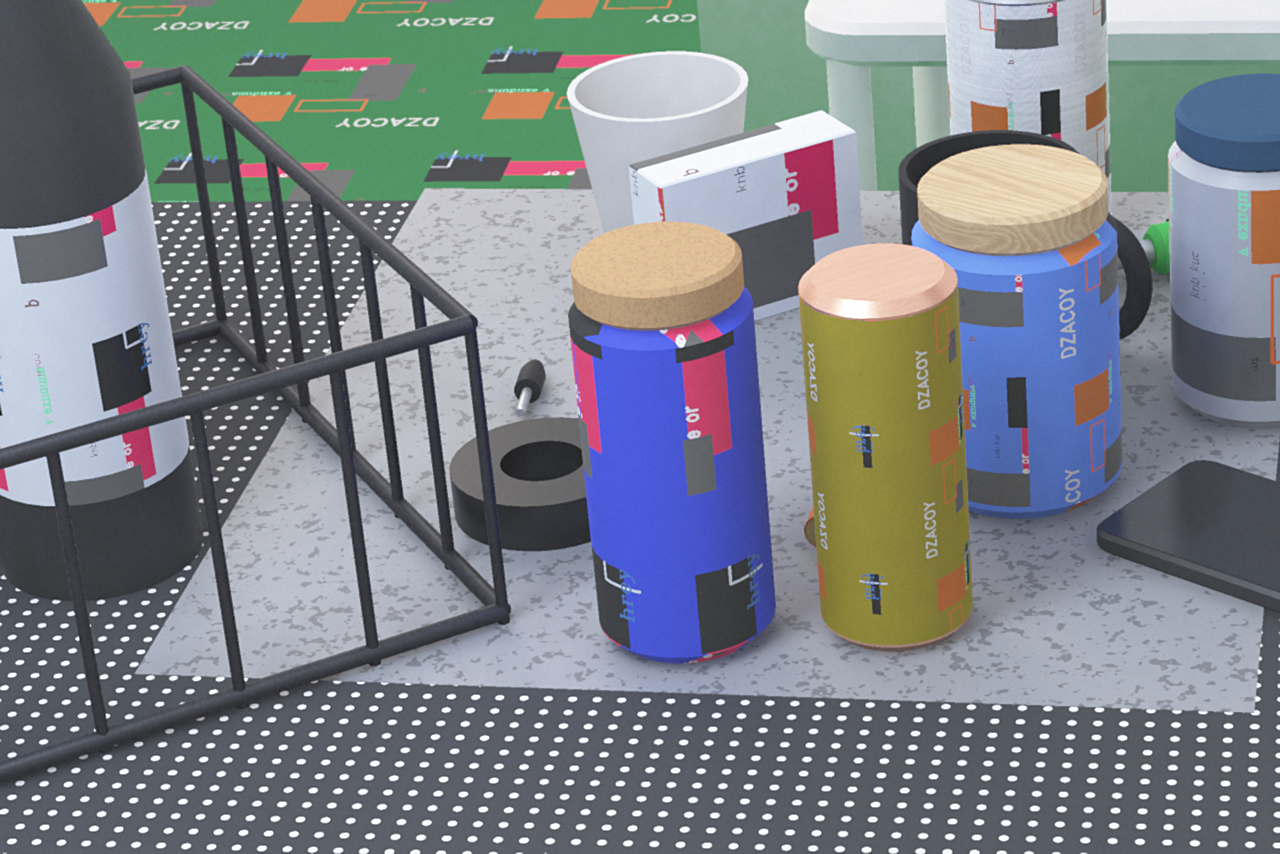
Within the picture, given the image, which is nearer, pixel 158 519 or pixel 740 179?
pixel 158 519

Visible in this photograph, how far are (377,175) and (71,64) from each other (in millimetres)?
2085

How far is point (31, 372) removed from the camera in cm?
128.6

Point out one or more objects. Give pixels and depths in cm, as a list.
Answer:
- box (763, 199): 146.7 cm
- can (887, 445): 120.9 cm

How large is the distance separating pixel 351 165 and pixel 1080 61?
6.356 feet

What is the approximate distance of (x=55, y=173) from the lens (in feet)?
4.112

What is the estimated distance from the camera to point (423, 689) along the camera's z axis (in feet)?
4.117

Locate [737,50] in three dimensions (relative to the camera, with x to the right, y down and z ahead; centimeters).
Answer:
(8.2, -31.6, 304.3)

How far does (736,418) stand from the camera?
3.989 ft

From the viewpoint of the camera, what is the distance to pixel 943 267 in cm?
120.8

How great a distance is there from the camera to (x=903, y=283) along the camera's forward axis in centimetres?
119.9

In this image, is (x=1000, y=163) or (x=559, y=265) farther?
(x=559, y=265)

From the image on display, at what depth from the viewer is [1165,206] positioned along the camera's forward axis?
1.556m

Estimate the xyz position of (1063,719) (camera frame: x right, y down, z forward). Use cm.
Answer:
(14.0, 9.7, 120.4)

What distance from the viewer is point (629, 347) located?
3.921ft

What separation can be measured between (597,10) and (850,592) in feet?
8.090

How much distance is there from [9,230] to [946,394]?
33.0 cm

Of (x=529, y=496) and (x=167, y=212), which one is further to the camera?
(x=167, y=212)
